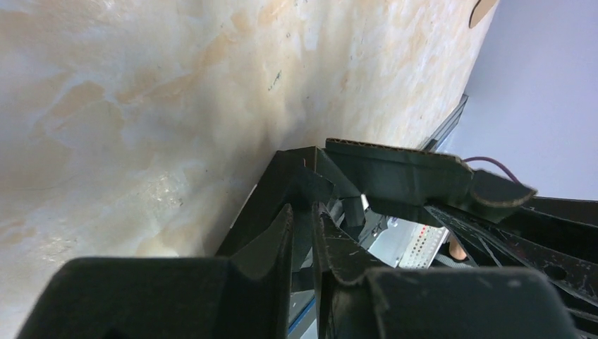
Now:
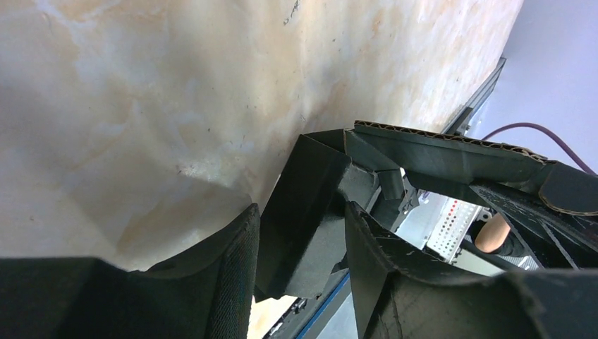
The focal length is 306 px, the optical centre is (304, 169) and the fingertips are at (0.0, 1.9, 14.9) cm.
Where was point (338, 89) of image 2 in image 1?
[311, 132]
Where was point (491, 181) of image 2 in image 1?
[440, 201]
